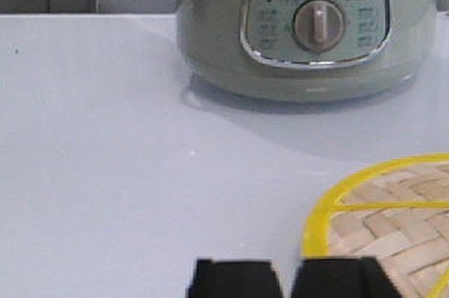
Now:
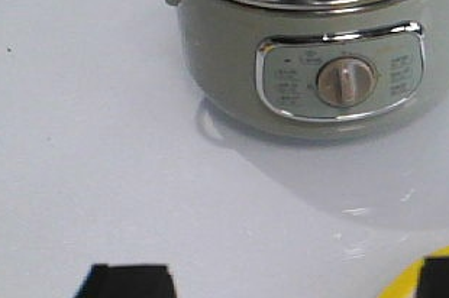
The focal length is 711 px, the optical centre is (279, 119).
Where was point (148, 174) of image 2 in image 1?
[131, 123]
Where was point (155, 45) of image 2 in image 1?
[150, 55]
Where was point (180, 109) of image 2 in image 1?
[167, 89]
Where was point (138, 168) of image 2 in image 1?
[122, 120]
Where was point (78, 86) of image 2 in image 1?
[75, 74]
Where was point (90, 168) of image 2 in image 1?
[77, 118]
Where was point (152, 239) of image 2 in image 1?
[129, 160]
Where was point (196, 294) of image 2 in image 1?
[165, 192]
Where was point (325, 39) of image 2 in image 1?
out of view
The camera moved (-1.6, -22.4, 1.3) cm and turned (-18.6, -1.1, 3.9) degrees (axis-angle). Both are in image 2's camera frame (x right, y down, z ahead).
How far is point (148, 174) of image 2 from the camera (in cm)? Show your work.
In image 1: (131, 123)
Lens distortion: small
With the camera's turn undone = (131, 123) rotated by (18.6, 1.1, -3.9) degrees = (131, -105)
Shift in y = -105 - 174 = -279 px
Pixels from centre = -105 - 119 = -224 px
Depth = (focal length × move down - pixels from centre × move ahead) / shift = (711 × (-22.4) - (-224) × 1.3) / (-279) = (-15926.4 - (-291.2)) / (-279) = -15635.2 / (-279) = 56.0 cm
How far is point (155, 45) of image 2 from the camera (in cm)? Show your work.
In image 1: (150, 55)
Lens distortion: small
With the camera's turn undone = (150, 55) rotated by (18.6, 1.1, -3.9) degrees = (141, -183)
Shift in y = -183 - 45 = -228 px
Pixels from centre = -183 - 119 = -302 px
Depth = (focal length × move down - pixels from centre × move ahead) / shift = (711 × (-22.4) - (-302) × 1.3) / (-228) = (-15926.4 - (-392.6)) / (-228) = -15533.8 / (-228) = 68.1 cm
